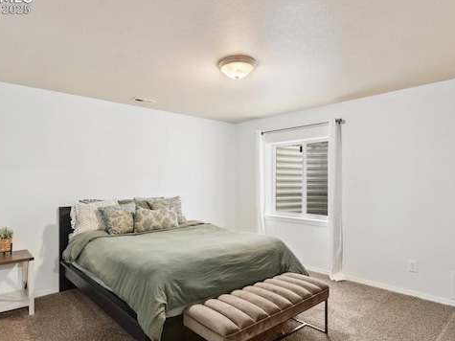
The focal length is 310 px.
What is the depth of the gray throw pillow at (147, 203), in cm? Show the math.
Edge pixels: (133, 198), (163, 198)
Physical size ≈ 37.5 cm
Apparent size = 163 - 133 = 30 px
Depth = focal length × physical size / apparent size = 310 × 37.5 / 30 = 387.5 cm
